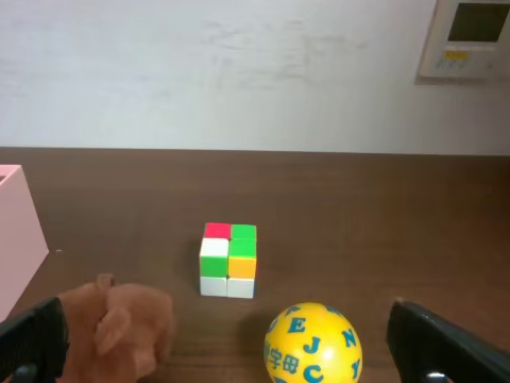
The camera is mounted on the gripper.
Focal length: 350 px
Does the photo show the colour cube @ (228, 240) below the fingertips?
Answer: no
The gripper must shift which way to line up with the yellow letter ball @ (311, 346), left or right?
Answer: right
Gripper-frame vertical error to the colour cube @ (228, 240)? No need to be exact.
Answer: 10 cm down
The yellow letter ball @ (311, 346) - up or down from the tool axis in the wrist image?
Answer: down
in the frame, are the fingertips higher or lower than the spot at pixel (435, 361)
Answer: higher
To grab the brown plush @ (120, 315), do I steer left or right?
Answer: left
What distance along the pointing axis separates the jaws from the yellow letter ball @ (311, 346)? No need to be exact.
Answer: 8 cm
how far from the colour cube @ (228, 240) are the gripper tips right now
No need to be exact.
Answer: 22 cm
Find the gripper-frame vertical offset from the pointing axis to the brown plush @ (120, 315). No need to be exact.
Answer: 9 cm down
